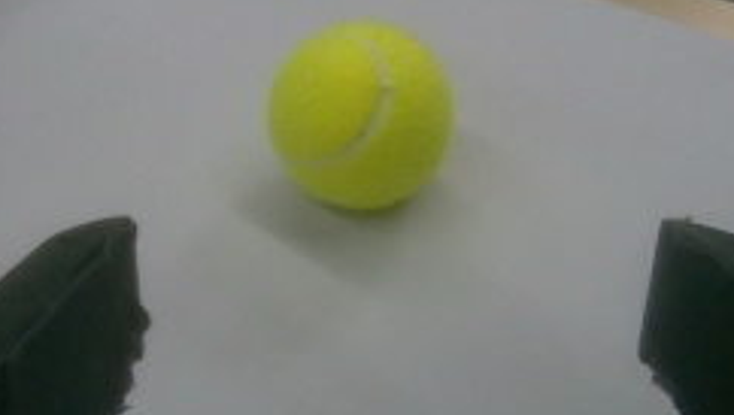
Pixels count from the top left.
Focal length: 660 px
**Question:** What's the camera depth reading for the surface at (353, 292) (millimeters)?
**Answer:** 228

**Question:** Which is the more distant of the surface at (326, 4) and the surface at (632, 174)?
**Answer:** surface at (326, 4)

**Question:** How much farther than the surface at (298, 71) is the surface at (617, 210) from the camera (millimeters)?
**Answer:** 44

